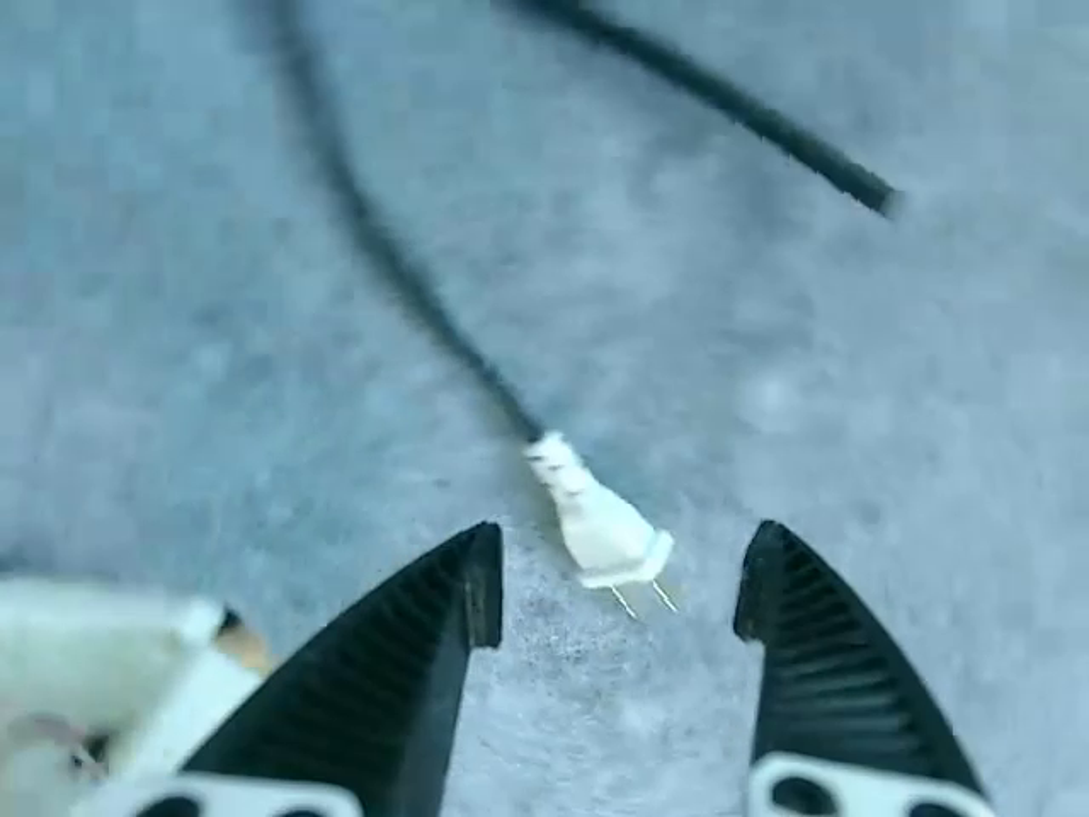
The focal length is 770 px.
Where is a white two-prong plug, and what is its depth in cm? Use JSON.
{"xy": [599, 530], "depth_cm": 18.3}
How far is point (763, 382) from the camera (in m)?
0.173
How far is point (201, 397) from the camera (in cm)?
16.9
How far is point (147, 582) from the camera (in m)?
0.185
